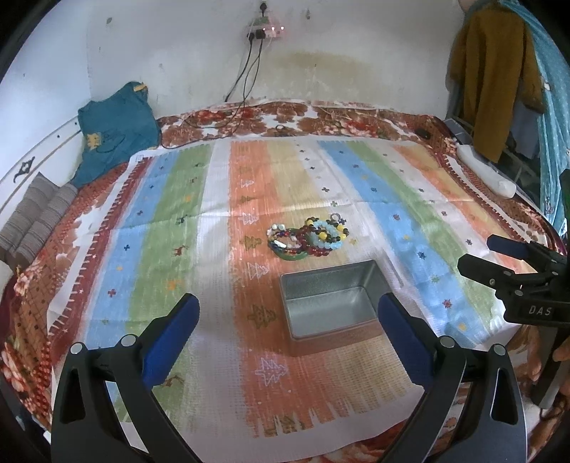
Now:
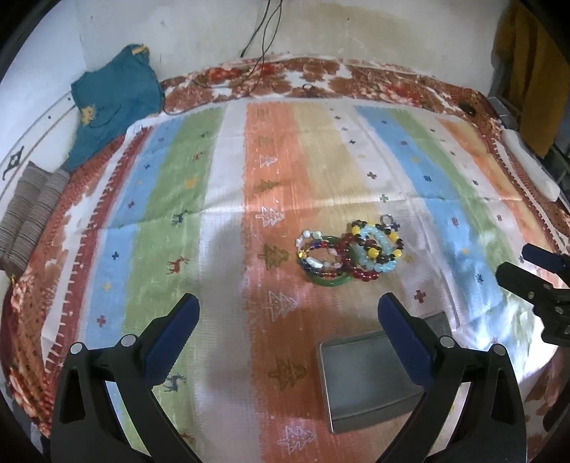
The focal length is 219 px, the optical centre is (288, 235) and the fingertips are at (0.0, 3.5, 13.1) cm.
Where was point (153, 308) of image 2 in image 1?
[160, 279]
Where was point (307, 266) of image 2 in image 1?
[274, 245]
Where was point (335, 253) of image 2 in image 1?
[295, 239]
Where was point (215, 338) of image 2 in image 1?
[207, 293]
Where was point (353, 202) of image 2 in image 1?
[310, 207]
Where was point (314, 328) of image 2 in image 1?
[281, 286]
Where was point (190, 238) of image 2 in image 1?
[190, 233]
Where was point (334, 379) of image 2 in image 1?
[298, 322]
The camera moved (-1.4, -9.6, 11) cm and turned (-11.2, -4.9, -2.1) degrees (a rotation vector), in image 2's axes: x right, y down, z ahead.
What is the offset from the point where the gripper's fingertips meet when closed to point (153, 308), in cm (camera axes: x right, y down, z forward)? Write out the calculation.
Match in image 1: (160, 279)
Lens distortion: too large to triangulate
Depth ~ 23.9 cm
Right of the camera ~ -18.0 cm
Down from the camera ~ 9.8 cm
From the fingertips = (right, down, depth) - fingertips = (-18.0, 9.8, 23.9) - (0.0, 3.5, 13.1) = (-18.0, 6.3, 10.8) cm
Would closing now pinch that exact spot? no
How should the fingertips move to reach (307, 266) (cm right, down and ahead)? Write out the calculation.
Match in image 1: (274, 245)
Lens distortion: small
With the camera's turn undone = (274, 245) rotated by (11.2, 4.9, 2.1) degrees = (293, 202)
Disparity in y = 202 - 266 = -64 px
Pixels from centre = 202 - 235 = -33 px
Depth = (focal length * move down - pixels from centre * move ahead) / disparity = (219 * (-9.6) - (-33) * 11) / (-64) = (-2102.4 - (-363)) / (-64) = -1739.4 / (-64) = 27.2 cm
Right of the camera = (x - centre x) * depth / focal length = (307 - 288) * 27.2 / 219 = 2.4 cm
Down from the camera = (y - centre y) * depth / focal length = (266 - 235) * 27.2 / 219 = 3.9 cm
From the fingertips = (right, down, depth) - fingertips = (2.4, 3.9, 27.2) - (0.0, 3.5, 13.1) = (2.4, 0.4, 14.1) cm
Would closing now pinch that exact spot? no
